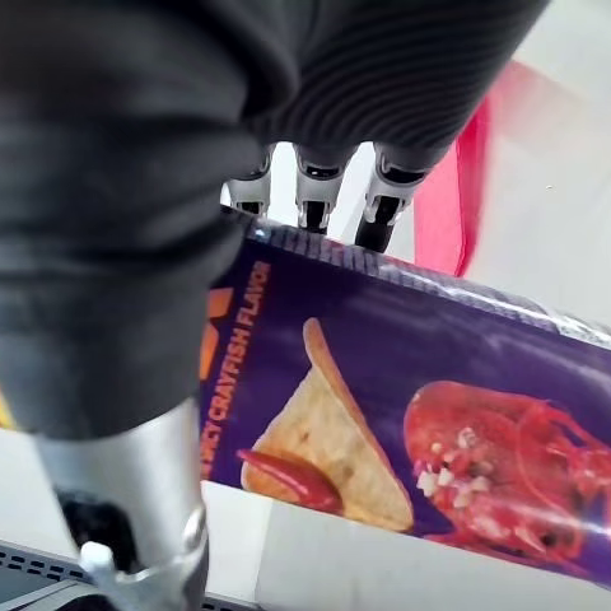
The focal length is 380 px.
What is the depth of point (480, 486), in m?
0.07
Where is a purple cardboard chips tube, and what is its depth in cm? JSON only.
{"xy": [383, 393], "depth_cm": 7.6}
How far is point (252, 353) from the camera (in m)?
0.07
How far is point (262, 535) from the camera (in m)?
0.58
